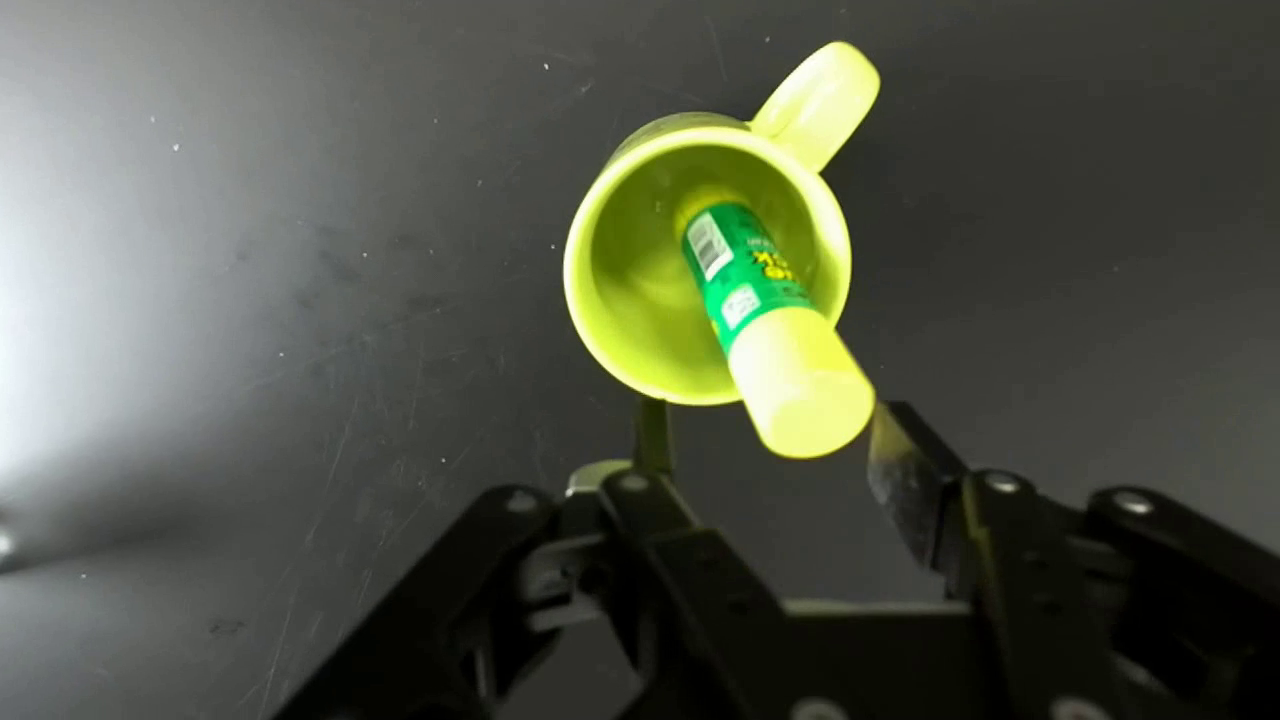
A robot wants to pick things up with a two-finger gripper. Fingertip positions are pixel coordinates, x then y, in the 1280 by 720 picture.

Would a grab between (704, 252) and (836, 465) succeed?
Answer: Yes

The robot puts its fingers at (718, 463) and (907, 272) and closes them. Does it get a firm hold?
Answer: Yes

